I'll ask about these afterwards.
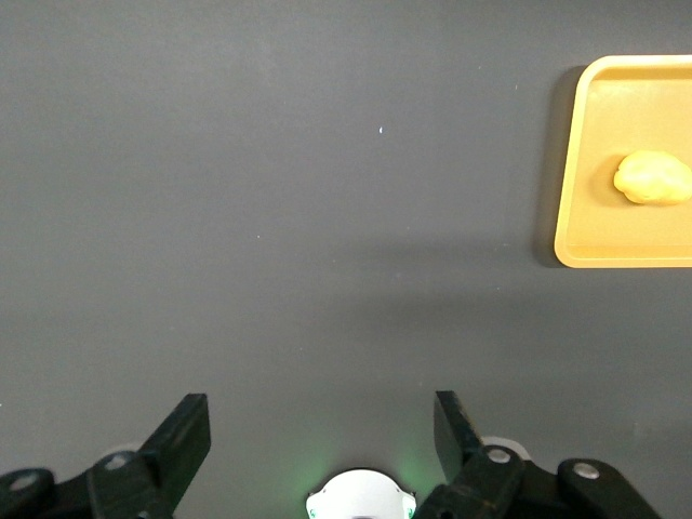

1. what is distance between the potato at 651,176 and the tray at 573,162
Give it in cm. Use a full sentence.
The vector from the potato at 651,176 to the tray at 573,162 has a length of 9.7cm.
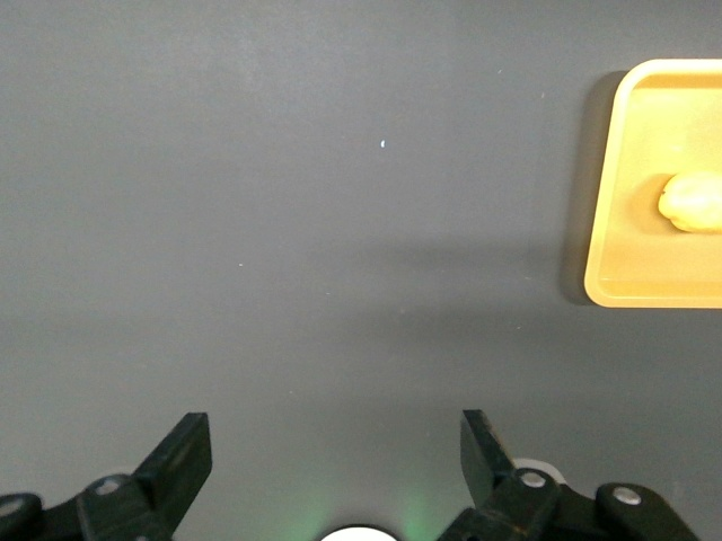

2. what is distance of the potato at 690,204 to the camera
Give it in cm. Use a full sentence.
From where the picture was taken, the potato at 690,204 is about 45.8cm away.
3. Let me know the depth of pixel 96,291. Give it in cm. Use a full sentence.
Pixel 96,291 appears at a camera distance of 53.6cm.
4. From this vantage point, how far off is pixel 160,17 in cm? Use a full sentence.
The distance from the camera to pixel 160,17 is 44.6cm.
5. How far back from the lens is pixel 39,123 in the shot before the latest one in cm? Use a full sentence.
The depth of pixel 39,123 in the shot before the latest one is 54.0cm.
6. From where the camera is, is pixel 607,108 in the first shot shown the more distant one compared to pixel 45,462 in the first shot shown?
no
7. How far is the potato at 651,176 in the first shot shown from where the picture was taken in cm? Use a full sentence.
Looking through the camera, the potato at 651,176 in the first shot shown is about 51.9cm away.
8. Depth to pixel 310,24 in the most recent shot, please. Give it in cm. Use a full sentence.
The image puts pixel 310,24 in the most recent shot at a depth of 44.6cm.
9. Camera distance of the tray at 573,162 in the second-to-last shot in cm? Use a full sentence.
The tray at 573,162 in the second-to-last shot is at a depth of 52.6cm.
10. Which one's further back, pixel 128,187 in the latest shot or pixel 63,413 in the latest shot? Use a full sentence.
Of pixel 128,187 in the latest shot and pixel 63,413 in the latest shot, the one farther from the camera is pixel 63,413 in the latest shot.
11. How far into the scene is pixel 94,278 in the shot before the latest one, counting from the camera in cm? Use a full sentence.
The distance from the camera to pixel 94,278 in the shot before the latest one is 60.2cm.
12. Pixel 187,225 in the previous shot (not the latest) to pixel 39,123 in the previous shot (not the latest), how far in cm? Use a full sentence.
A straight line from pixel 187,225 in the previous shot (not the latest) to pixel 39,123 in the previous shot (not the latest) would be 22.4cm long.
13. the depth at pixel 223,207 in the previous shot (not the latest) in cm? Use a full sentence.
Pixel 223,207 in the previous shot (not the latest) sits 57.2cm from the camera.
